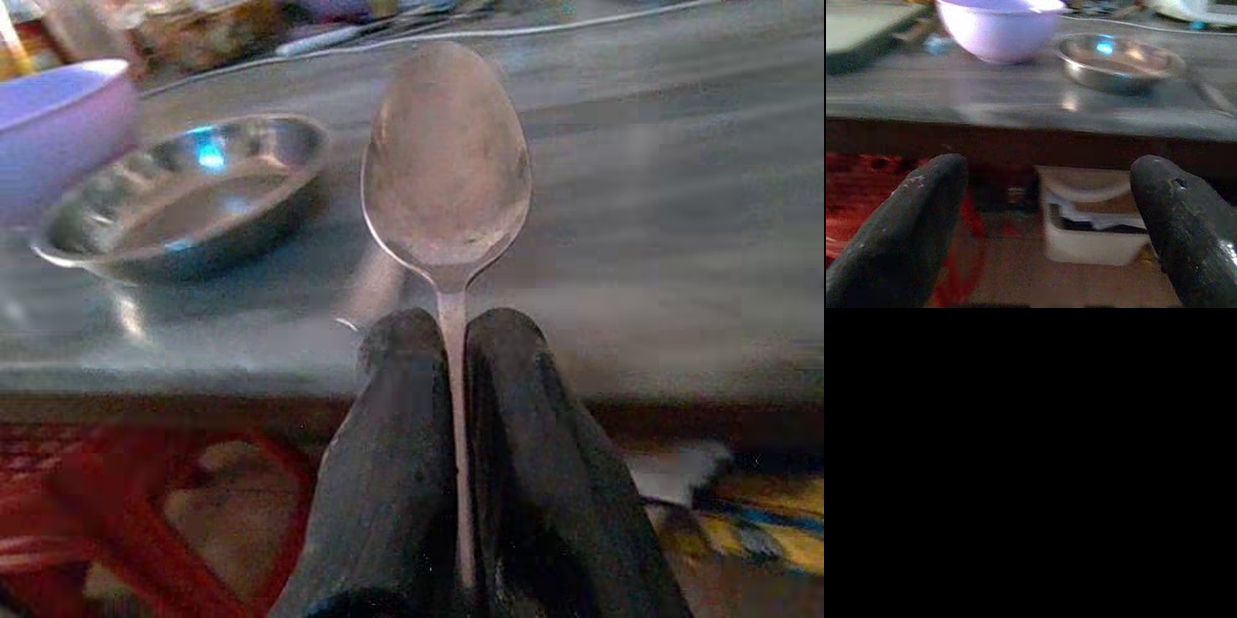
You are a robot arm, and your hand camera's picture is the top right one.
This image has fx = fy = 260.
What depth does the camera see the spot at pixel x=1017, y=45 at?
(a) 24.8 inches
(b) 5.4 inches
(c) 53.4 inches
(d) 11.6 inches
(d) 11.6 inches
Between the purple bowl seen at x=997, y=26 and the spot at pixel x=1092, y=253, what's the distance?
(a) 17.9 inches
(b) 29.7 inches
(c) 10.8 inches
(b) 29.7 inches
Compute the norm of the vector from the spot at pixel x=1128, y=77 to the spot at pixel x=1017, y=45.
(a) 10.7 inches
(b) 5.0 inches
(b) 5.0 inches
Distance of the purple bowl seen at x=997, y=26 from the lens?
(a) 2.5 inches
(b) 5.2 inches
(c) 10.6 inches
(d) 1.2 inches
(c) 10.6 inches
Estimate depth: the spot at pixel x=1134, y=184.
(a) 1.4 inches
(b) 2.3 inches
(c) 3.8 inches
(c) 3.8 inches
how far away is the spot at pixel x=999, y=206 from the camera in this shot
(a) 66.1 inches
(b) 38.0 inches
(c) 115.1 inches
(d) 200.4 inches
(b) 38.0 inches
